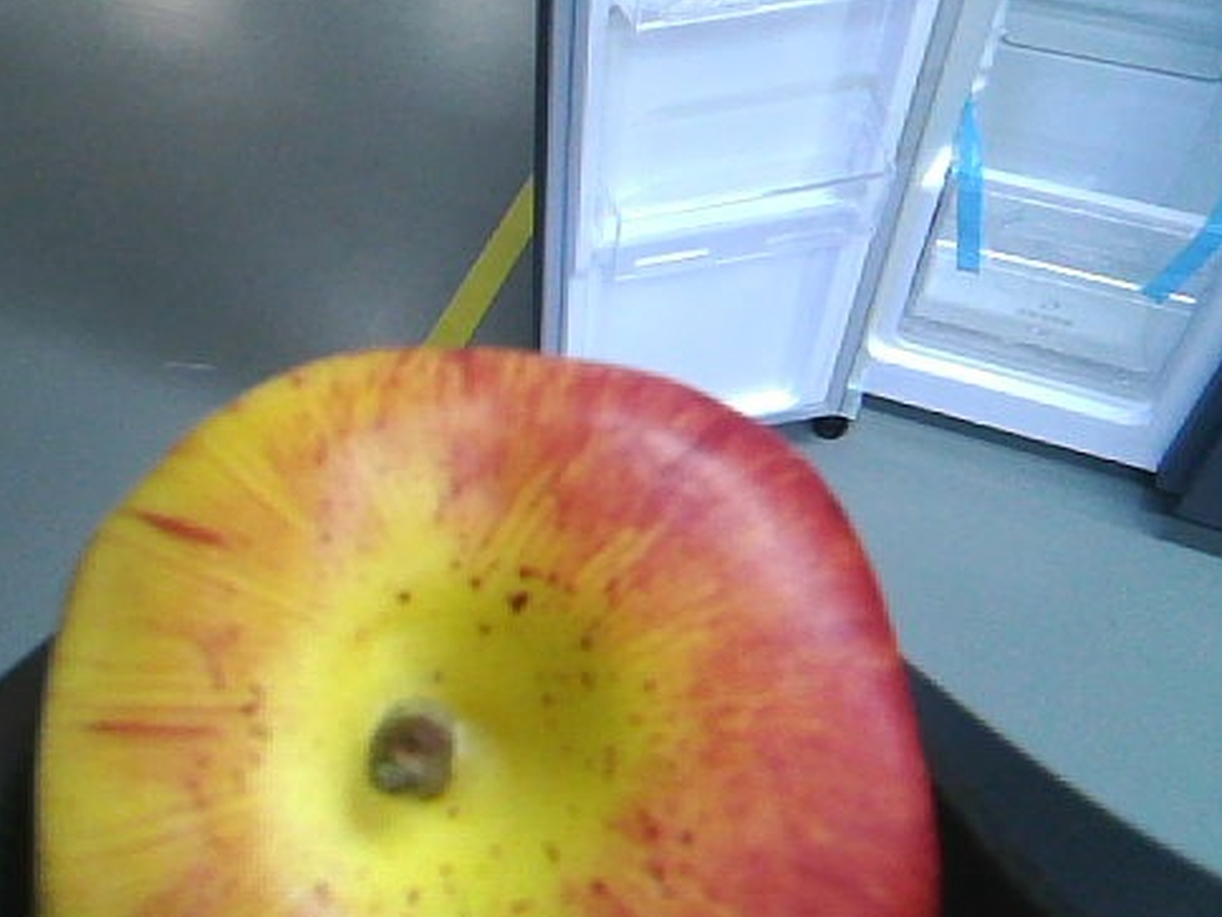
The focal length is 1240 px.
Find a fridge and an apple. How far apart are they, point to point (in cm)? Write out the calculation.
Fridge: at (915, 102), depth ~ 119.1 cm
Apple: at (475, 708), depth ~ 8.9 cm
Gap in the image plane ~ 51.2 cm
Depth gap = 119.1 - 8.9 = 110.2 cm
Distance = sqrt(gap in the image plane**2 + depth gap**2) = sqrt(51.2**2 + 110.2**2) = 121.5 cm
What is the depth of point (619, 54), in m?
1.082
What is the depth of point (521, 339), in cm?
172.2
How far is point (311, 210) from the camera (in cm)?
194.2
